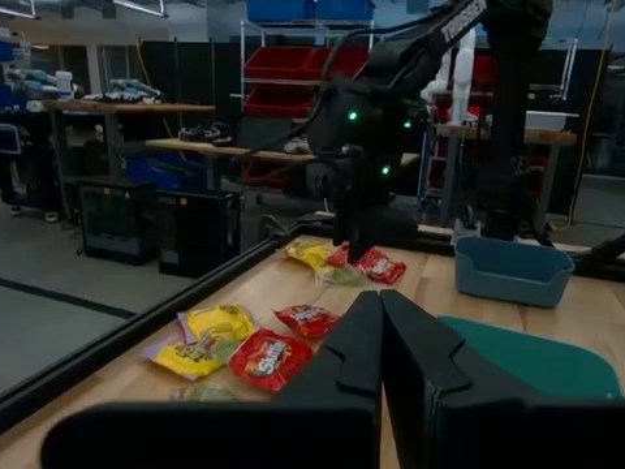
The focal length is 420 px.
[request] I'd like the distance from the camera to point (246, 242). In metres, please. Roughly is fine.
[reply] 3.02 m
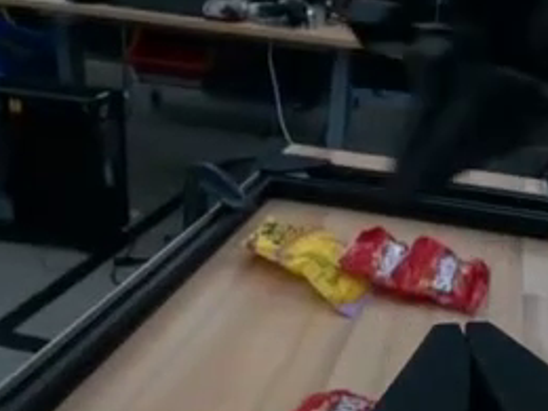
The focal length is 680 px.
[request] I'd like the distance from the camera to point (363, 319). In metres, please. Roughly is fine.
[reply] 0.47 m
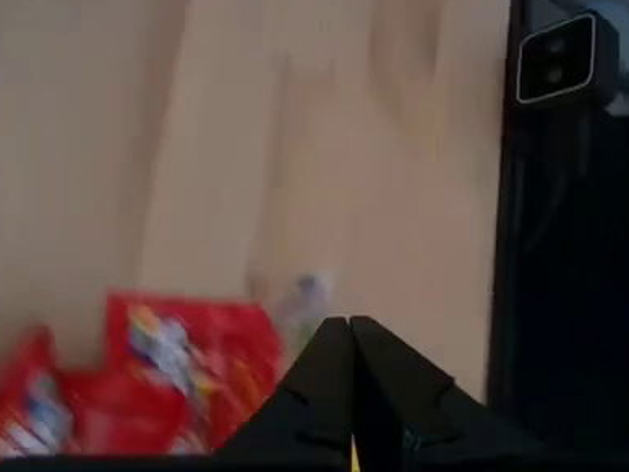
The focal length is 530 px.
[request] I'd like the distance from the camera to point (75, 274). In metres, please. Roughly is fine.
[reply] 0.18 m
